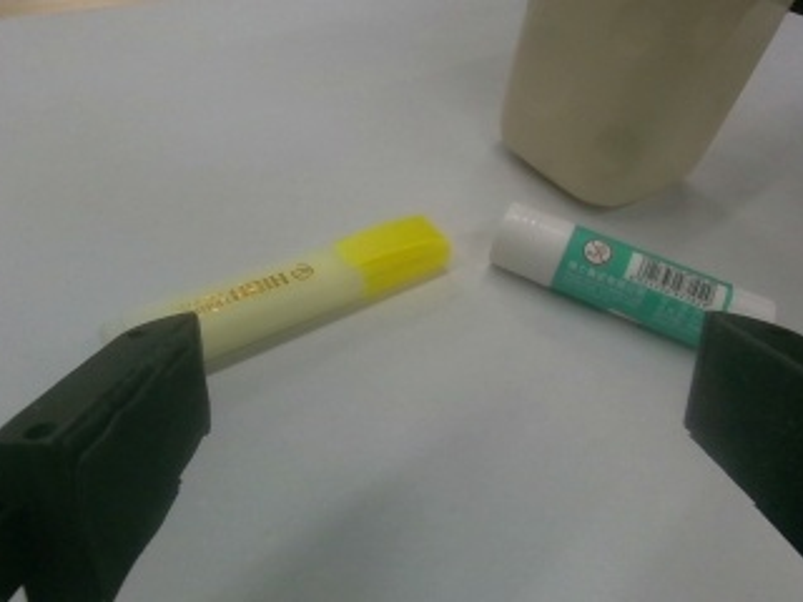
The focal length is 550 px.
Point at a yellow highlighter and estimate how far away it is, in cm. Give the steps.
Pixel: (292, 287)
Endpoints: (288, 264), (311, 328)
Span in pixels = sqrt((311 - 288)^2 + (328 - 264)^2) = 68 px
Actual span: about 2.3 cm
Distance = focal length * actual span / span in pixels = 550 * 2.3 / 68 = 18.6 cm
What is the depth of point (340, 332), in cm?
18.7
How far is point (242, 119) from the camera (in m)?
0.275
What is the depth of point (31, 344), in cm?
17.2
